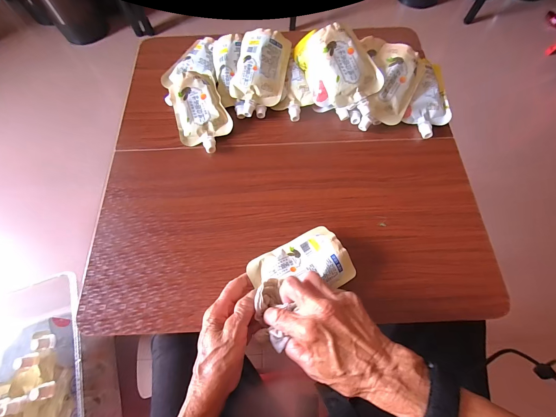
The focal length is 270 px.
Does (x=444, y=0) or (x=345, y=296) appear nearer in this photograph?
(x=345, y=296)

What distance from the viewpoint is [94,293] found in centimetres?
36.5

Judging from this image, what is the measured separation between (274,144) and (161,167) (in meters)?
0.196

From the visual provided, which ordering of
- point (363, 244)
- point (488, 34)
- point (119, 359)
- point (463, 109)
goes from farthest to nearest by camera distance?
point (463, 109)
point (488, 34)
point (119, 359)
point (363, 244)

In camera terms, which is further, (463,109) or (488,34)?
(463,109)

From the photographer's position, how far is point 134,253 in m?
0.389

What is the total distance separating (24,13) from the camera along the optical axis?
1525 mm

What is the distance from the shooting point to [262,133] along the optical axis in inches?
18.35

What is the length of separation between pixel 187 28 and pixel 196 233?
5.454ft

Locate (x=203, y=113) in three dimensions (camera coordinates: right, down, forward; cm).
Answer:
(-12.9, -16.4, 46.3)

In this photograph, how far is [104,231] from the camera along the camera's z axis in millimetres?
400

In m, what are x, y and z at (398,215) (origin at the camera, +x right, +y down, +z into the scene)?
(0.181, 0.010, 0.405)

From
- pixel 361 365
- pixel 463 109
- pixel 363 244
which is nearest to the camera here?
pixel 361 365

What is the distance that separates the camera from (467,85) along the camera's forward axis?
1700 mm

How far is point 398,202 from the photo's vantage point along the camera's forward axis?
41.1 cm

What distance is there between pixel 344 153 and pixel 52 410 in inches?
23.84

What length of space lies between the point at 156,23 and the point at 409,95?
1514mm

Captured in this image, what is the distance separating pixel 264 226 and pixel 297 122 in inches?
7.85

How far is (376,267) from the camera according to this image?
371mm

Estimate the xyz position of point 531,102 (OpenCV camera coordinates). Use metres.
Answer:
(1.429, -0.599, 1.512)

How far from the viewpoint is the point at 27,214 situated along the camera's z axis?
1.242 meters

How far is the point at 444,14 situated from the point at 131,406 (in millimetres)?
2222

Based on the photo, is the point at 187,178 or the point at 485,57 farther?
the point at 485,57
